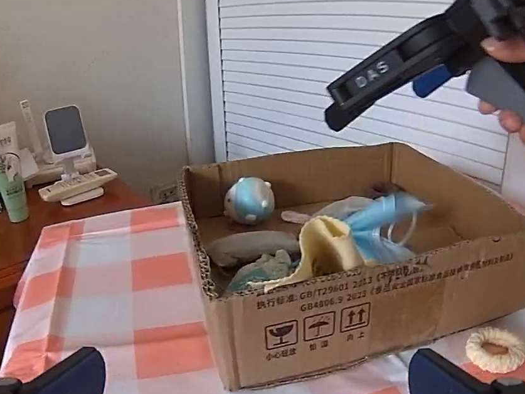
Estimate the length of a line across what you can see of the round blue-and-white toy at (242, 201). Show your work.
Real size ≈ 4.9 cm
Opposite edges: (224, 201), (274, 201)
Size in the image = 274 - 224 = 50 px
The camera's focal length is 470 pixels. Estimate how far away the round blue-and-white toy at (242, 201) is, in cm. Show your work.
Depth = focal length × real size / size in the image = 470 × 4.9 / 50 = 46.1 cm
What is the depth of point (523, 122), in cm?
23.7
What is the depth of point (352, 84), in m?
0.252
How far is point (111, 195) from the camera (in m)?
0.745
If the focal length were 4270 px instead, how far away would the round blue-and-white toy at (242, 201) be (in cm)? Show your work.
Depth = focal length × real size / size in the image = 4270 × 4.9 / 50 = 418.5 cm
